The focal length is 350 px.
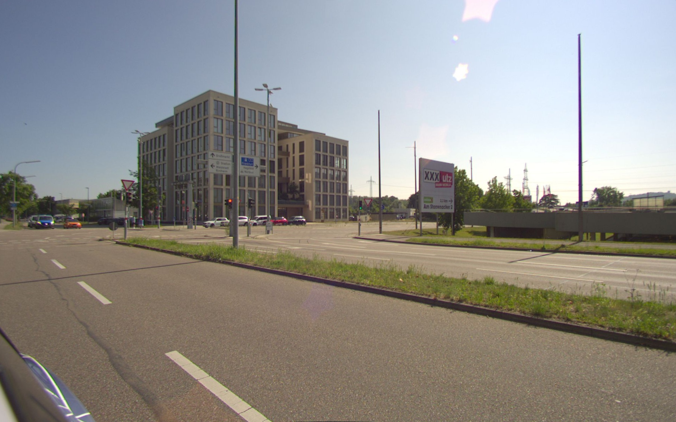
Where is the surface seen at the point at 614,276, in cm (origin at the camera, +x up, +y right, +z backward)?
(-161, 704, -879)

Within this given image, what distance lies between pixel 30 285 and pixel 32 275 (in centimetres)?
189

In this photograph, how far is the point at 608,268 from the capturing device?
10337mm

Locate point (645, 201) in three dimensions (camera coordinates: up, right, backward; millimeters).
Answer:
(1377, 52251, -58735)

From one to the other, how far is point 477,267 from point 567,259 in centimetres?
517

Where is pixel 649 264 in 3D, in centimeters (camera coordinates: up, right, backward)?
(-175, 1048, -1162)

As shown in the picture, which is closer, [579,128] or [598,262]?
[598,262]

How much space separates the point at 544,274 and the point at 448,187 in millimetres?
21914

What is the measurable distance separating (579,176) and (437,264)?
1383 centimetres

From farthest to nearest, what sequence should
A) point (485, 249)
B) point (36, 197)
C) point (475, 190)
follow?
point (36, 197), point (475, 190), point (485, 249)

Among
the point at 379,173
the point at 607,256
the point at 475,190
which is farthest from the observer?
the point at 475,190

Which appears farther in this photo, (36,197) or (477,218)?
(36,197)

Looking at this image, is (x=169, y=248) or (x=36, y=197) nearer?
(x=169, y=248)

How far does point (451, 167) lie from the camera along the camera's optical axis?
3073cm

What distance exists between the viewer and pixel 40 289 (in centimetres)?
759

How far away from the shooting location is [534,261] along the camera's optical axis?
40.5 ft

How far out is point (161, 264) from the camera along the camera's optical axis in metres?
11.0

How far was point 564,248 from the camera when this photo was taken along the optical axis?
16.5 m

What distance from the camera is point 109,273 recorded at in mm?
9681

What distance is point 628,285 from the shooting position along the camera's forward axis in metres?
7.43

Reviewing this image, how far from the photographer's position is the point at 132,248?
17.7 meters

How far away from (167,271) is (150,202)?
58.4 metres

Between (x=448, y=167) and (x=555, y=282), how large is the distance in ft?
78.0
